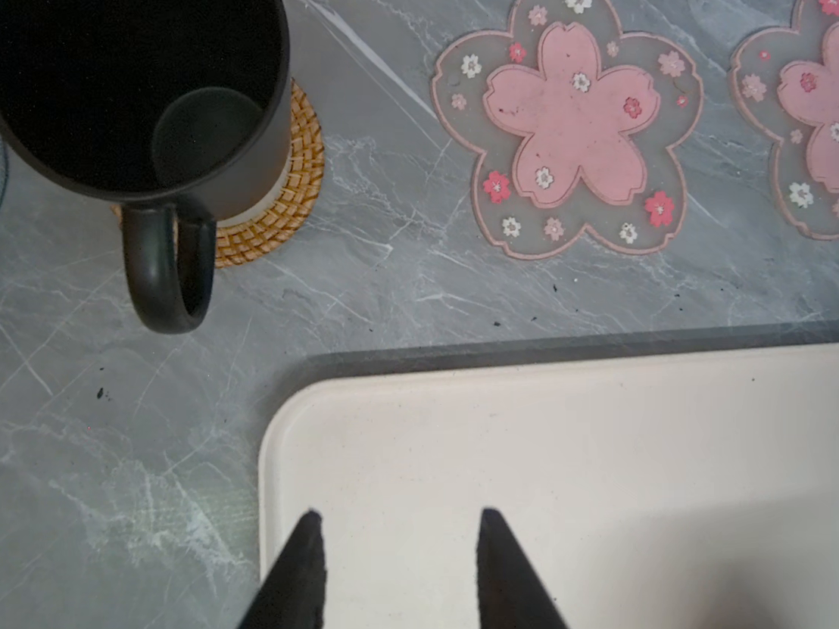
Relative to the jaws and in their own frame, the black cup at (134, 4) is 10 centimeters to the left, 8 centimeters up and 15 centimeters forward.
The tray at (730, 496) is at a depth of 26 centimeters.
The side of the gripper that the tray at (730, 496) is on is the right.
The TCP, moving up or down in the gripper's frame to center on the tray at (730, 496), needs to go 14 centimeters down.
